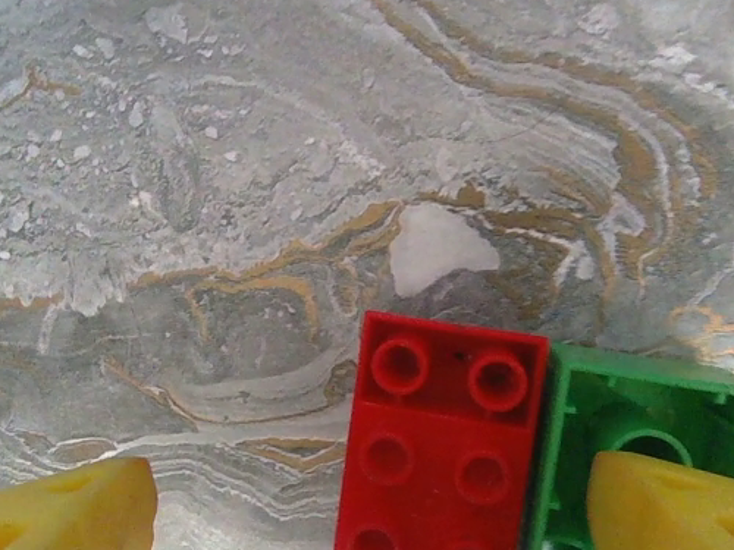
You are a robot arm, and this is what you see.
<question>Determine whether the spot at pixel <3, 405> is positioned at a distance of less than 10cm from the camera. Yes or no?</question>
<answer>no</answer>
<question>Checking: how far is the spot at pixel <422, 383> from the spot at pixel <3, 405> (cm)? No need to be exact.</question>
<answer>about 10cm</answer>
<question>How much distance separates the camera from the spot at pixel <294, 88> (cm)? No need to be exact.</question>
<answer>about 12cm</answer>
<question>Checking: how far is the spot at pixel <332, 33> from my camera right now (cm)? No need to be exact.</question>
<answer>about 12cm</answer>
<question>how much deeper in the frame is the spot at pixel <273, 534> than the spot at pixel <449, 521>
Answer in cm. No need to be exact.</question>
<answer>about 3cm</answer>
<question>depth of the spot at pixel <153, 351> relative to the spot at pixel <422, 383>, how much more
Answer in cm. No need to be exact.</question>
<answer>about 3cm</answer>
